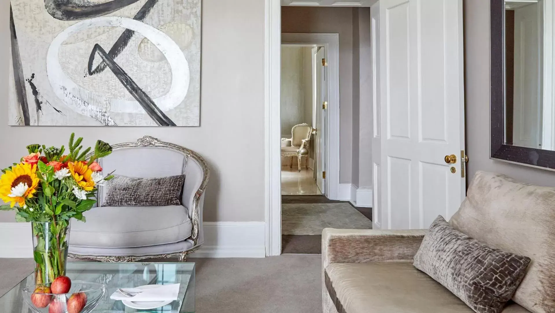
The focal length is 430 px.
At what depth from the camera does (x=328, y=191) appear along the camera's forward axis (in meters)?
6.00

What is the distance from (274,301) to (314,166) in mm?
5569

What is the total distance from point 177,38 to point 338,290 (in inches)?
94.9

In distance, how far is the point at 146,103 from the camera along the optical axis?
337 cm

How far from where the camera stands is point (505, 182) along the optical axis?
1676mm

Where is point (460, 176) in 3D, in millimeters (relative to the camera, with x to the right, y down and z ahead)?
(1029, 111, 2430)

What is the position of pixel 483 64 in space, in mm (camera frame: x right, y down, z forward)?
(1142, -509, 2400)

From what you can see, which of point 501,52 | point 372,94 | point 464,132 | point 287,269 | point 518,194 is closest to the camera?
point 518,194

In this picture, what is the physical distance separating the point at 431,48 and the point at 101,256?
7.80 feet

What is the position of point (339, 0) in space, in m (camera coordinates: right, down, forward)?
(0.67, -1.68, 4.67)

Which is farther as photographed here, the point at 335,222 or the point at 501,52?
the point at 335,222

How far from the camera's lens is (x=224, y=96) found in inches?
135

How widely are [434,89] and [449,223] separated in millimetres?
1052

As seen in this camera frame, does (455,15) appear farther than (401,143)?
No

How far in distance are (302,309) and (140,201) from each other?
50.5 inches

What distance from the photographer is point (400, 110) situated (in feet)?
9.86

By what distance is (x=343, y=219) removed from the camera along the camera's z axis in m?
4.74

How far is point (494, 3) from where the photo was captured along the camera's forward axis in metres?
2.19

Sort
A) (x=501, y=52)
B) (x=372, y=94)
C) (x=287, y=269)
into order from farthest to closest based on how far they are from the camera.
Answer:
(x=372, y=94), (x=287, y=269), (x=501, y=52)

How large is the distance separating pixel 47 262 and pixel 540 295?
5.31 feet

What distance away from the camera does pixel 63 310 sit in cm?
140

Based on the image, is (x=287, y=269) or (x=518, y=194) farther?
(x=287, y=269)

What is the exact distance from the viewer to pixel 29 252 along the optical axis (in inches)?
133
